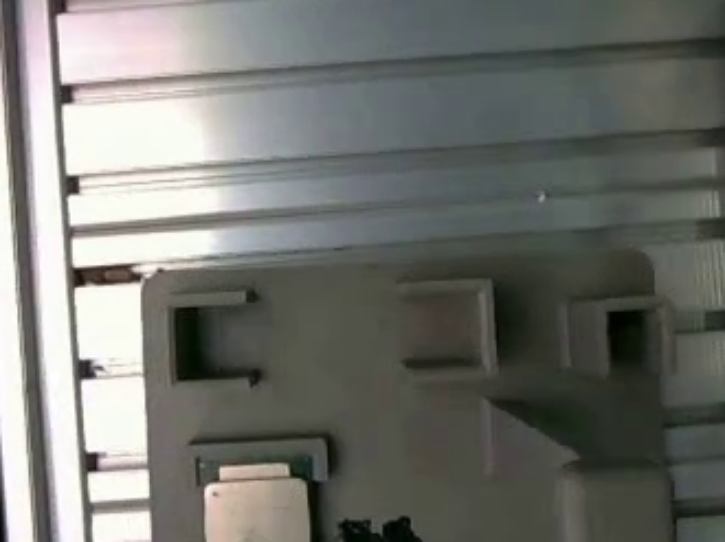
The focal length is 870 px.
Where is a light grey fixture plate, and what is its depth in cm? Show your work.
Pixel: (480, 404)
Endpoints: (150, 455), (662, 444)
Apparent size = sqrt((662 - 150)^2 + (455 - 444)^2) = 512 px
Physical size ≈ 21.5 cm
Depth = focal length * physical size / apparent size = 870 * 21.5 / 512 = 36.5 cm
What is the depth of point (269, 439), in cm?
36.4
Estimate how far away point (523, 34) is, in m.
0.375
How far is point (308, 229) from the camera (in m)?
0.374
